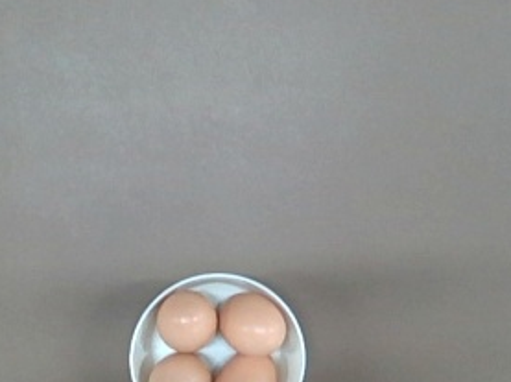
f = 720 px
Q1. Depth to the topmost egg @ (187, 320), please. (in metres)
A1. Roughly 0.478 m

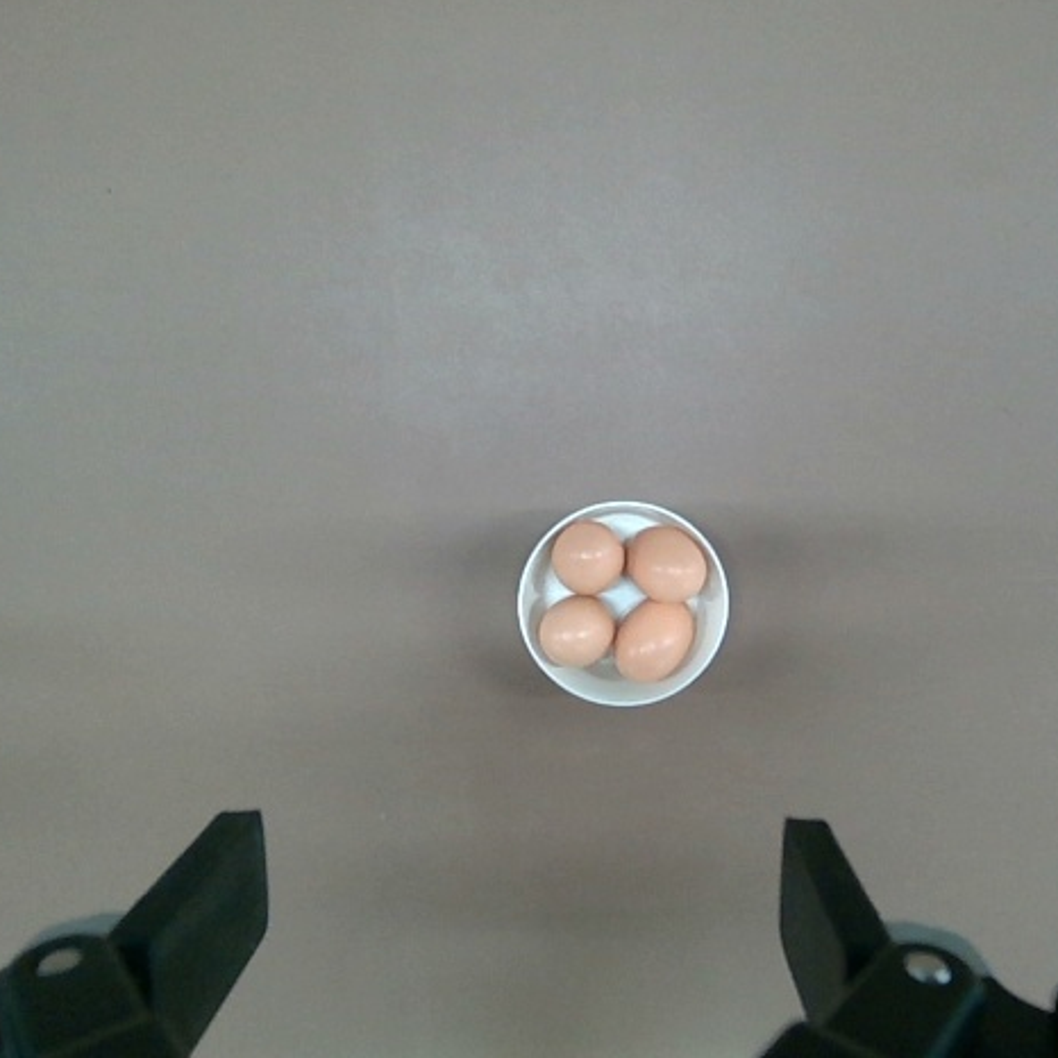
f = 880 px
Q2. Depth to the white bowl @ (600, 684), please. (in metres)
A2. Roughly 0.520 m

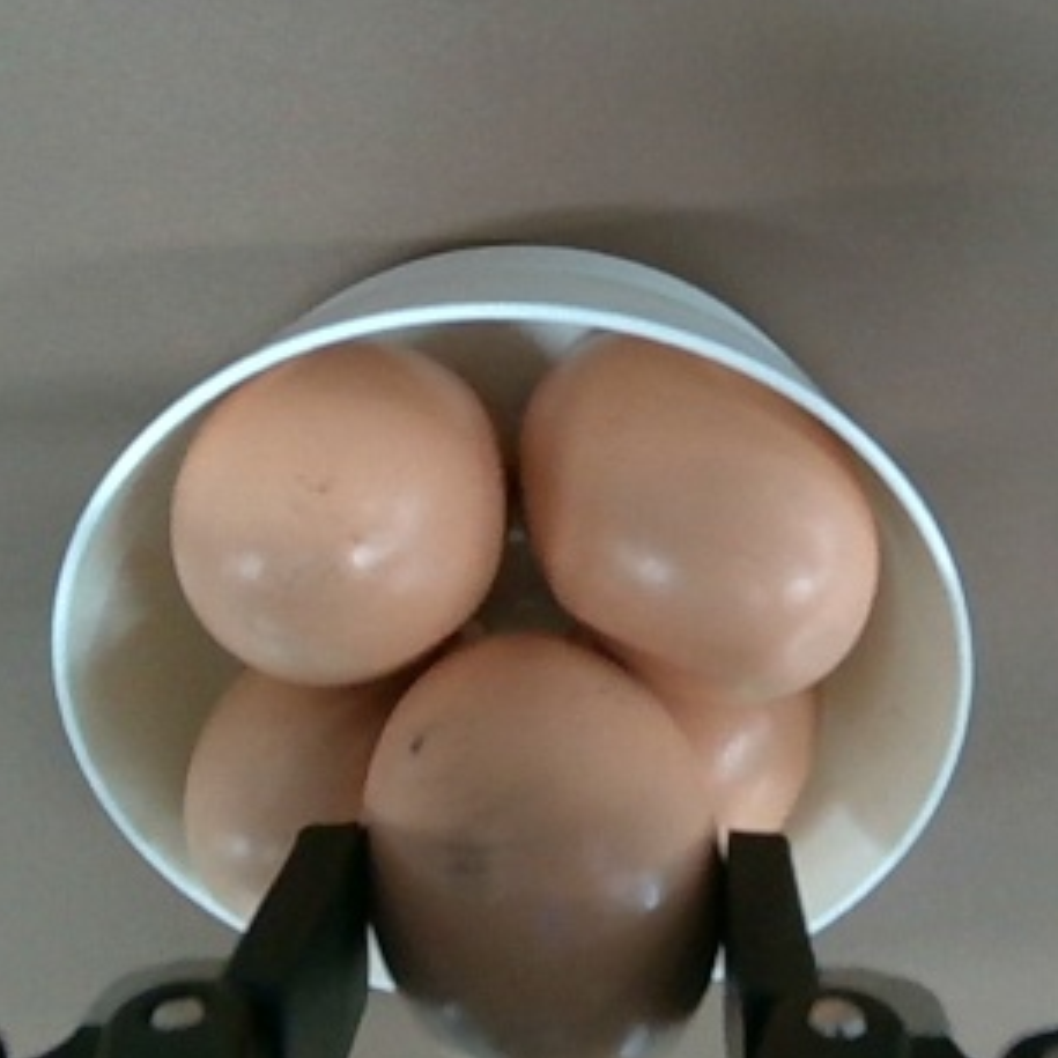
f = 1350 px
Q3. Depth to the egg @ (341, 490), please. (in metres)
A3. Roughly 0.160 m

